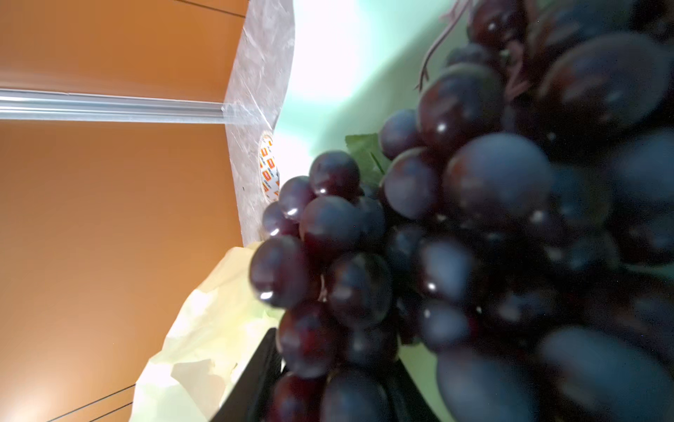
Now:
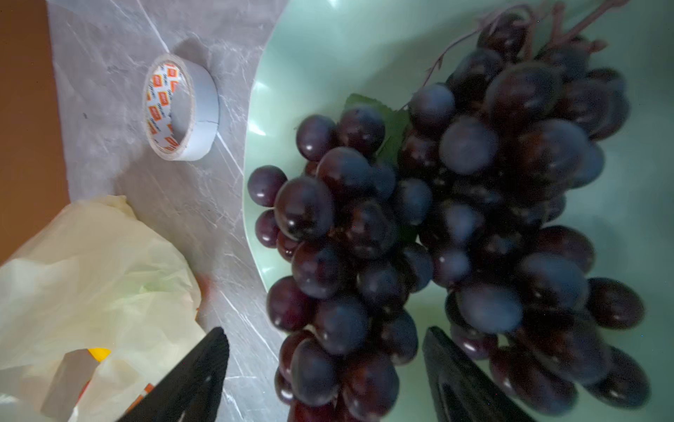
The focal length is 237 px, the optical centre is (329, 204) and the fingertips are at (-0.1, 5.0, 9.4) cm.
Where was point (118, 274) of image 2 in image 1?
[244, 302]
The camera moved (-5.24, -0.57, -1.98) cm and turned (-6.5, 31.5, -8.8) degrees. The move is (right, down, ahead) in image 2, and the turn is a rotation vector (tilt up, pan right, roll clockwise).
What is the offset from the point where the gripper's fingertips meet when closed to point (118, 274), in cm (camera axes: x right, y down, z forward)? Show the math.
Match in image 1: (244, 302)
Lens distortion: small
With the camera's turn undone = (244, 302) rotated by (6.5, -31.5, 8.8) degrees = (23, 279)
Disparity in x = 23 - 118 = -95 px
Pixels from centre = 23 - 329 = -306 px
Depth = (focal length * move right - pixels from centre * move ahead) / disparity = (237 * (-5.24) - (-306) * (-1.98)) / (-95) = (-1241.88 - 605.88) / (-95) = -1847.76 / (-95) = 19.5 cm
Right of the camera ~ -17.3 cm
Down from the camera ~ 5.4 cm
Offset = (right, down, depth) - fingertips = (-17.3, 5.4, 19.5) - (-0.1, 5.0, 9.4) = (-17.2, 0.4, 10.1) cm
Would closing now pinch that exact spot? no
